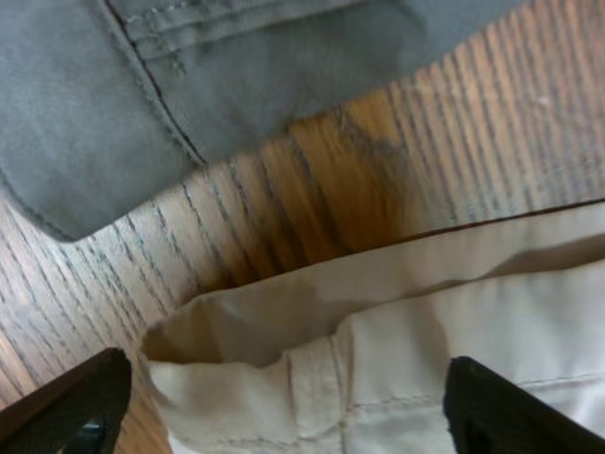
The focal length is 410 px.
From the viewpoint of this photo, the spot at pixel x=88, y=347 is 115 millimeters away.
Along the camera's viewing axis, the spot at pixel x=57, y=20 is 67 millimeters out.
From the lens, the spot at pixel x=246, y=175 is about 101 millimeters away.
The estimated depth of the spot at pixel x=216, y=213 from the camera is 104 millimeters.
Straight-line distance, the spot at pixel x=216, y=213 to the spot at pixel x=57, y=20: 52 millimeters.
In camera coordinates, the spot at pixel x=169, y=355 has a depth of 98 millimeters.
